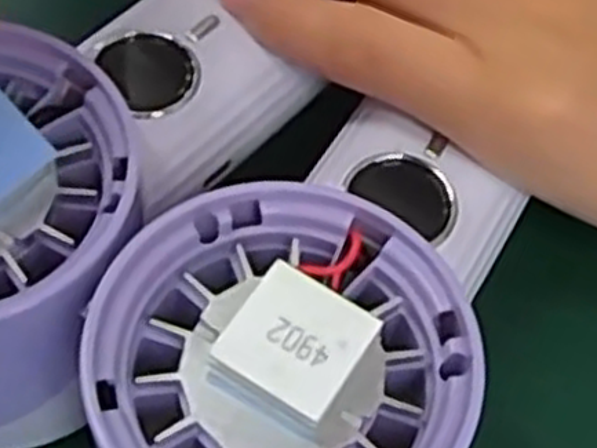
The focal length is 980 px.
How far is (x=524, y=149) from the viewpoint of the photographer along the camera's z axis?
188 mm

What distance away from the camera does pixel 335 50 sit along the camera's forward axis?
0.190 metres

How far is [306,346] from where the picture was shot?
0.153 m

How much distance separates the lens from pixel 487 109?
7.30 inches

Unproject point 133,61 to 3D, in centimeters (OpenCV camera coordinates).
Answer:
(-3.3, -3.3, 20.1)

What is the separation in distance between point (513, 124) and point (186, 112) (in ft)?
0.213

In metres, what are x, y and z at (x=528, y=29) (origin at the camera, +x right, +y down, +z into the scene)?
(0.042, -0.036, 0.180)

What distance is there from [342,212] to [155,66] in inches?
2.13

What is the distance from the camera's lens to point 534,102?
0.184 metres

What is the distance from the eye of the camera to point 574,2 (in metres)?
0.179

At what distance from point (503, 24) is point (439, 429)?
77 millimetres

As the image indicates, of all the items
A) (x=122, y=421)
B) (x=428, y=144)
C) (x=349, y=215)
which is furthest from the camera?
(x=428, y=144)

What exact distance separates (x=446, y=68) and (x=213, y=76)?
0.049 m

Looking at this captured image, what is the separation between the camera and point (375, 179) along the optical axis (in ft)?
0.628

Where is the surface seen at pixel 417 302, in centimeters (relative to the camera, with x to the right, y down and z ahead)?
(2.0, 1.4, 16.8)

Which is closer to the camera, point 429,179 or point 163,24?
point 429,179

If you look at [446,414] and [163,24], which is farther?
[163,24]

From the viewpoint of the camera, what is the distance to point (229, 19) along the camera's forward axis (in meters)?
0.210

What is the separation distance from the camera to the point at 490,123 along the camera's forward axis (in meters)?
0.187

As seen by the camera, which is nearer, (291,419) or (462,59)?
(291,419)

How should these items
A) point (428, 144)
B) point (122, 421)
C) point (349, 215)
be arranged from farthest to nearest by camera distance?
point (428, 144)
point (349, 215)
point (122, 421)

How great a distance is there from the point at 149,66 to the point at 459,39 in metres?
0.062
